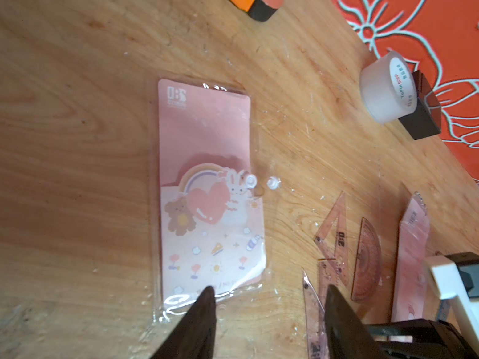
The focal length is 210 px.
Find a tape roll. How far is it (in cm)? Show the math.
Pixel: (387, 86)
Endpoints: (377, 60), (398, 117)
Size in pixels = √((398 - 377)² + (117 - 60)²) = 61 px
True size ≈ 9.1 cm
Distance = focal length × true size / size in pixels = 210 × 9.1 / 61 = 31.3 cm
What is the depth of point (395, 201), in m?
0.349
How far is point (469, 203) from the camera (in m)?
0.582
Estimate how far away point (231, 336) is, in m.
0.168
